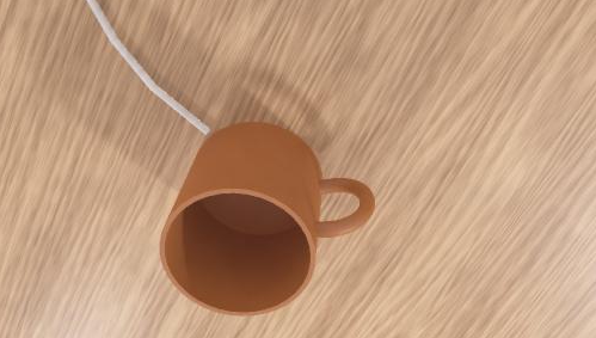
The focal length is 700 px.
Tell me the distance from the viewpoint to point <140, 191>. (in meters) 0.509
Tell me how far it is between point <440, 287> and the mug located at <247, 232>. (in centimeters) 15.3
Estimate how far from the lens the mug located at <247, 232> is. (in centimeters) 51.4
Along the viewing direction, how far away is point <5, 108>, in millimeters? 486
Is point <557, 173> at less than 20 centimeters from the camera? No
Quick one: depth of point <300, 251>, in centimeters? 46.8
